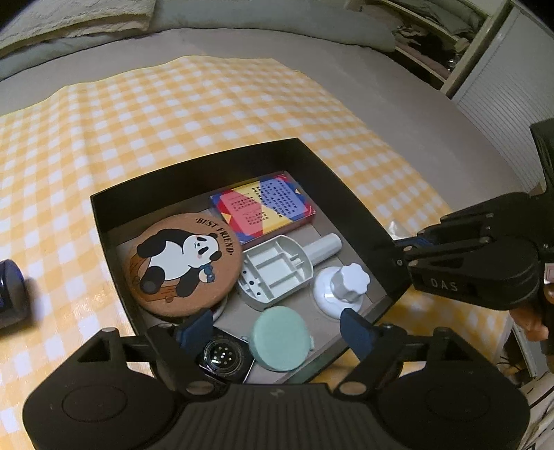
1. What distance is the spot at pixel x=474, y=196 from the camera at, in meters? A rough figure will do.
0.48 m
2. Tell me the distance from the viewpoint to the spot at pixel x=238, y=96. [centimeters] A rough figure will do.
37 cm
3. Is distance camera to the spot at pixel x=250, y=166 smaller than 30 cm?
Yes
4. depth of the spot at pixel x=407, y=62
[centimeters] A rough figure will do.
100 cm
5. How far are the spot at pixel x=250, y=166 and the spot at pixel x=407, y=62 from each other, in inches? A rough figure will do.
56 in
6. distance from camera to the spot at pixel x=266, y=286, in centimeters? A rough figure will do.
21 cm
